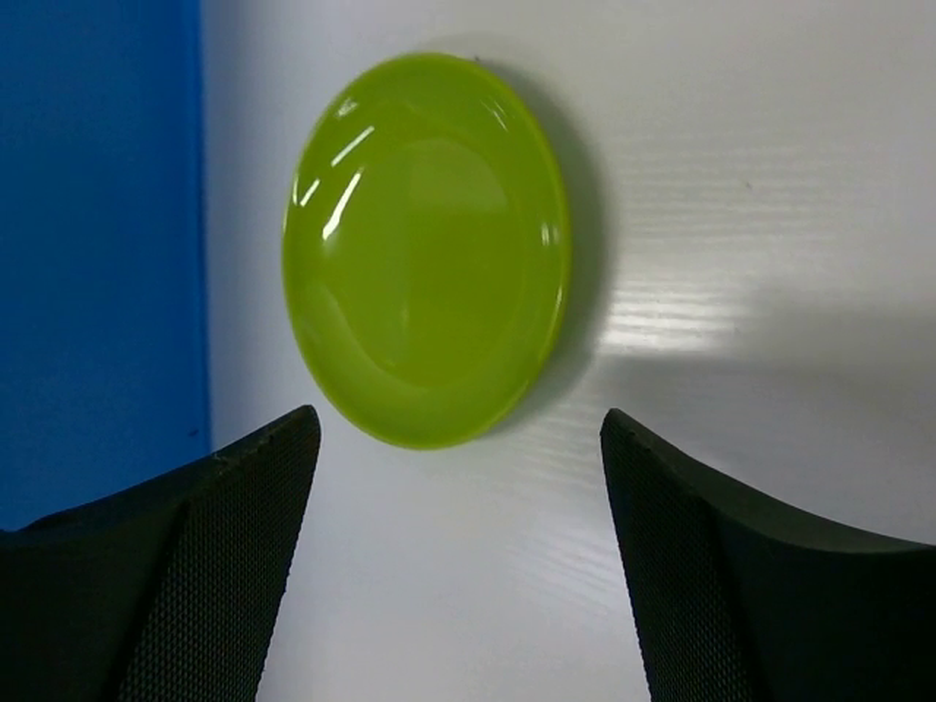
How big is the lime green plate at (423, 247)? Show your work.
Real span ~ 14.7 cm
Edges: (427, 53), (427, 448)
Span in pixels = 448 - 53 = 395 px
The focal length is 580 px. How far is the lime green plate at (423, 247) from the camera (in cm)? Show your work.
Depth = focal length * real span / span in pixels = 580 * 14.7 / 395 = 21.6 cm
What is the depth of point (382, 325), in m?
0.25
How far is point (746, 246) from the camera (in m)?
0.17
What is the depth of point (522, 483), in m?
0.22
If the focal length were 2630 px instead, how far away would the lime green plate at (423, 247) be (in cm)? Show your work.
Depth = focal length * real span / span in pixels = 2630 * 14.7 / 395 = 97.9 cm
